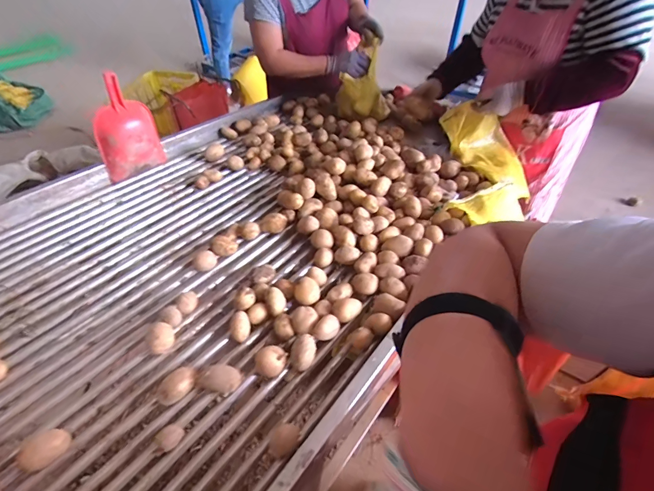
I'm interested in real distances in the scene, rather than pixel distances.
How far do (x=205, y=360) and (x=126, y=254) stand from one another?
1.250 feet

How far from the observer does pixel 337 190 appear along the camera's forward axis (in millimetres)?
1007

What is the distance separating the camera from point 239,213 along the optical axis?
3.254ft

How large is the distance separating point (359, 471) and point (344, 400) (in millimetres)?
843

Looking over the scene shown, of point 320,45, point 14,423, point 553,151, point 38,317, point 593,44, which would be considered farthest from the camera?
point 320,45

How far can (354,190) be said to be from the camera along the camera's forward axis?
0.967 m

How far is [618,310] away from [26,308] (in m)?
0.963

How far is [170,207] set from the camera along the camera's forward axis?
995mm

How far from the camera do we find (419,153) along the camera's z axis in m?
1.048

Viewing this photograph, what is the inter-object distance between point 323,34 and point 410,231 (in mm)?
815

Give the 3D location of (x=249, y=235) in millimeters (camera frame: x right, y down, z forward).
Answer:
(-201, -26, 905)

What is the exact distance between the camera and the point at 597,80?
2.934 ft

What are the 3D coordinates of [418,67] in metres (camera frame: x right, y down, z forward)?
(0.640, -1.248, 2.441)

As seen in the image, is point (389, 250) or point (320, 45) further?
point (320, 45)

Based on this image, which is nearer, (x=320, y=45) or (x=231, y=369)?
(x=231, y=369)

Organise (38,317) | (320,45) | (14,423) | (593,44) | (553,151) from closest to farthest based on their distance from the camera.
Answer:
(14,423)
(38,317)
(593,44)
(553,151)
(320,45)

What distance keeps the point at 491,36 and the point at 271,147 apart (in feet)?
2.374

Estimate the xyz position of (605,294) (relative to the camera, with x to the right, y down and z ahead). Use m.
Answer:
(0.189, 0.033, 0.236)

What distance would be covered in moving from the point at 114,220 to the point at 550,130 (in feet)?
4.160

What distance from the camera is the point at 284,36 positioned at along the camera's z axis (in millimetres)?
1195

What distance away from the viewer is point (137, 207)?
99.8cm

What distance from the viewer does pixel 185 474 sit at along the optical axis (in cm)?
55.5

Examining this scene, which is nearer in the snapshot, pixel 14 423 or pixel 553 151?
pixel 14 423
